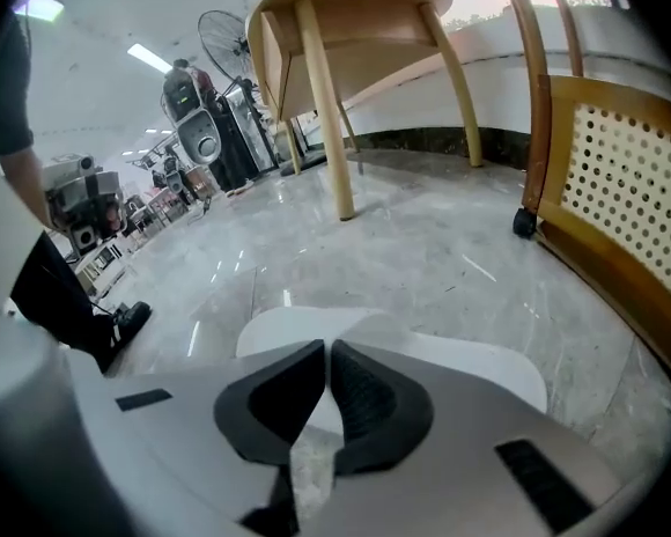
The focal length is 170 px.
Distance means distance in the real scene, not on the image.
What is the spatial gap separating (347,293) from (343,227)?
0.162 m

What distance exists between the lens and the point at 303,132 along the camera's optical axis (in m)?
2.344

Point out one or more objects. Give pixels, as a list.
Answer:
- rattan-fronted wooden shelf [636,188]

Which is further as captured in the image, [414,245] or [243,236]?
[243,236]

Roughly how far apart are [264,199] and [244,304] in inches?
25.93

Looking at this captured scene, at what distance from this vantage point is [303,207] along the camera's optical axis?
48.7 cm

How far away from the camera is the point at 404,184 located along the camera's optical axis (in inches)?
15.82

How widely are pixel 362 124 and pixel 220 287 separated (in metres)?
1.148

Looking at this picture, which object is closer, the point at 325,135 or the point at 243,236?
the point at 325,135

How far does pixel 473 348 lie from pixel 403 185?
394mm

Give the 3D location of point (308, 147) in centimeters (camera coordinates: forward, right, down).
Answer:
(246.7, -43.2, -196.8)

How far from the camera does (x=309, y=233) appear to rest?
0.358 m

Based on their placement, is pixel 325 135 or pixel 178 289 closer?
pixel 325 135

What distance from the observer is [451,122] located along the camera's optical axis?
1.342ft

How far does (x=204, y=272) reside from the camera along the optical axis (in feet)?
1.307

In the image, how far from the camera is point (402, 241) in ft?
0.826

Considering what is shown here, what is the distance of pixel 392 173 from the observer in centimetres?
49.1

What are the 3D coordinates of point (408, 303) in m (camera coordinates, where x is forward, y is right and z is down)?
(0.178, 0.078, 0.038)
